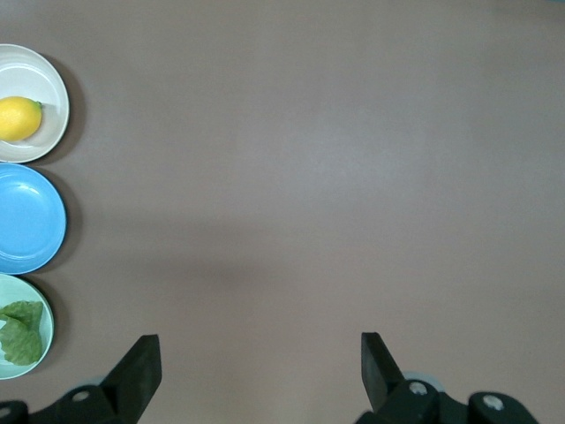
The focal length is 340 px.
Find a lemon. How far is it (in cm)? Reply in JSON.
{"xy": [18, 118], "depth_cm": 55.4}
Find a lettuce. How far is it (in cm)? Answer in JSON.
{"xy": [20, 331], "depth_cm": 58.9}
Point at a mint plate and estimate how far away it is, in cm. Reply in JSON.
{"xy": [47, 310], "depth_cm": 61.0}
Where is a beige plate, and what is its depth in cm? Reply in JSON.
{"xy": [52, 84], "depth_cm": 58.3}
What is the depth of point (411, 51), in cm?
59.8
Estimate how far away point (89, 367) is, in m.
0.640
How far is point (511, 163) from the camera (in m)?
0.614
